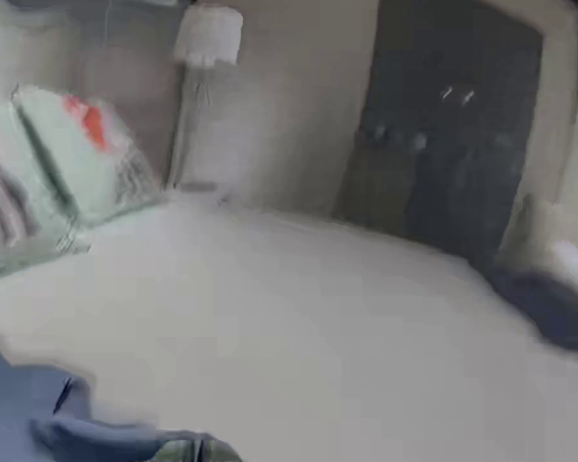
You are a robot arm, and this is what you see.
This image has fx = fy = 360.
Input: Looking at this photo, would you say the point at (54,256) is nearer to the camera than the point at (126,352)?
Output: No.
Input: Could you check which is nearer to the camera, the point at (173,20) or the point at (20,15)?
Output: Of the point at (173,20) and the point at (20,15), nearest the camera position is the point at (20,15).
Input: is the point at (351,450) behind the point at (493,412) depth-wise
Output: No.
Input: Determine the distance from the point at (493,412) to the point at (364,85). [cm] Roughly is fine.
Output: Straight-line distance, the point at (493,412) to the point at (364,85): 265 cm.
Input: Estimate the distance from the camera to the point at (364,85). [cm] Roughly is fine.
Output: The distance between the lens and the point at (364,85) is 270 cm.
Input: How far is the point at (126,352) from the point at (54,256) (cm)? Roughly is fine.
Output: The straight-line distance between the point at (126,352) and the point at (54,256) is 27 cm.
